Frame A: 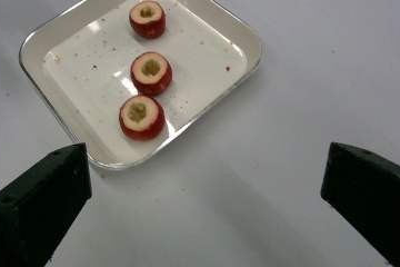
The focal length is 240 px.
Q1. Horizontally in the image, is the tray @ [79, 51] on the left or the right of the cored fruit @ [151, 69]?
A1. Left

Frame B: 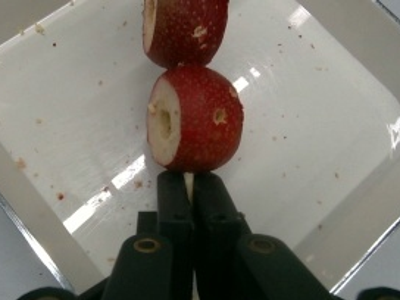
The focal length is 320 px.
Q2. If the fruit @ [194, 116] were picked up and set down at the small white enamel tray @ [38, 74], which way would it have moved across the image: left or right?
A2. Left

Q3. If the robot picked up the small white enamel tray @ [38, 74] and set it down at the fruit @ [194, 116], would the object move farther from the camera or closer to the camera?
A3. Closer

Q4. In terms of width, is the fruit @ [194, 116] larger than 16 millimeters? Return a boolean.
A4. True

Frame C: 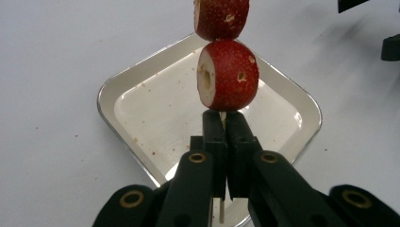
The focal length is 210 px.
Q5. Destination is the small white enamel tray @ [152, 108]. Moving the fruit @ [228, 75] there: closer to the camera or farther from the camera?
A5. Farther

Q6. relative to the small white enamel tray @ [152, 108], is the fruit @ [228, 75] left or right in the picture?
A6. Right

